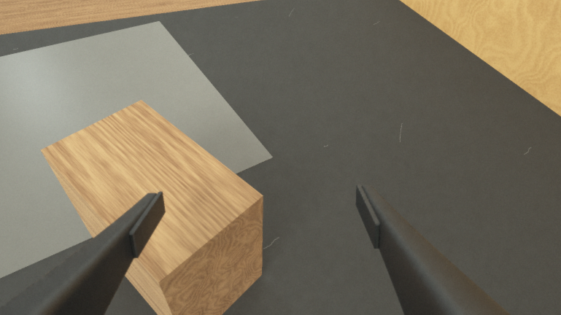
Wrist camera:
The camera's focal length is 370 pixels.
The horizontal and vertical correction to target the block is 2.9 cm to the left and 1.6 cm down.
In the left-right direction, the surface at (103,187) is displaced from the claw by 7.6 cm to the left.
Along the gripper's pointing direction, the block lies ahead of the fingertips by 1.2 cm.
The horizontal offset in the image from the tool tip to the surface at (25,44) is 26.9 cm to the left.
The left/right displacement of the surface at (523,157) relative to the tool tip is 22.2 cm to the right.
